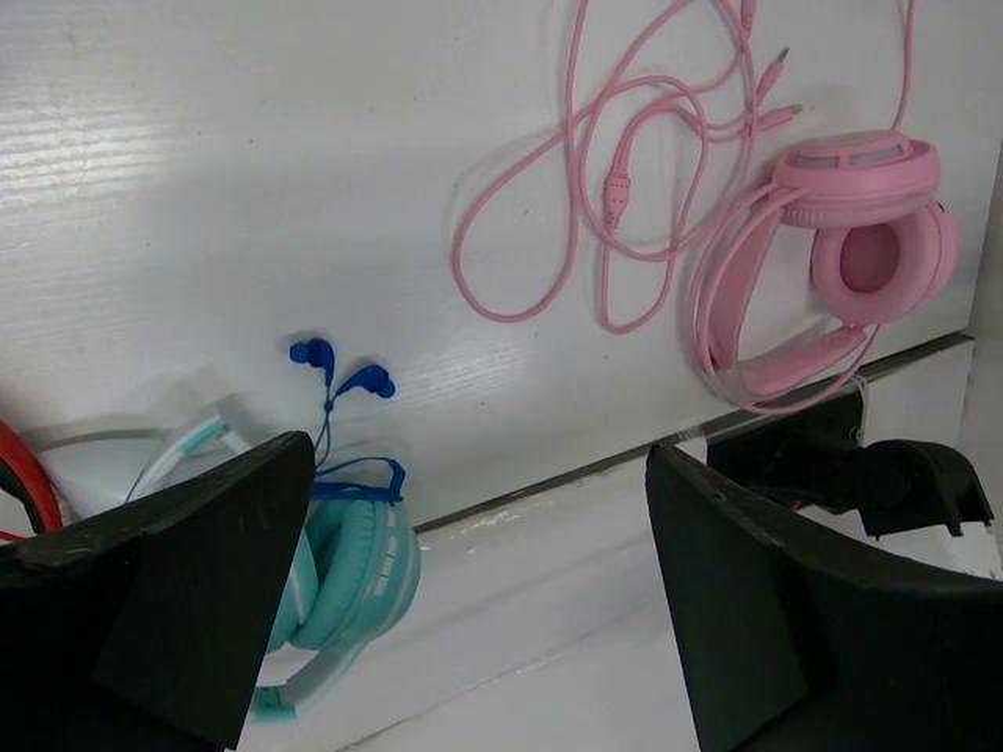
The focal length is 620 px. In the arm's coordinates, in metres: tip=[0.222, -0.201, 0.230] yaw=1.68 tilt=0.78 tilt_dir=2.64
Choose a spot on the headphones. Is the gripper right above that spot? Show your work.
Headphones: pixel (862, 188)
Going straight down, the gripper lands at: (295, 316)
Offset right in the image ~ 0.344 m
Offset up in the image ~ 0.071 m
Image right, in the arm's axes = (cos(yaw), sin(yaw)) = (cos(1.68), sin(1.68)) = (-0.109, 0.994)
Image up, in the arm's axes = (-sin(yaw), cos(yaw)) = (-0.994, -0.109)
Move = offset right * image right + offset up * image up = 0.344 * (-0.109, 0.994) + 0.071 * (-0.994, -0.109) = (-0.108, 0.334) m
Target = tip + move = (0.222, -0.201) + (-0.108, 0.334) = (0.114, 0.133) m
Length of the move = sqrt((-0.108)**2 + 0.334**2) = 0.351 m
Lined up (within 0.02 m)? 0.351 >= 0.02, so no
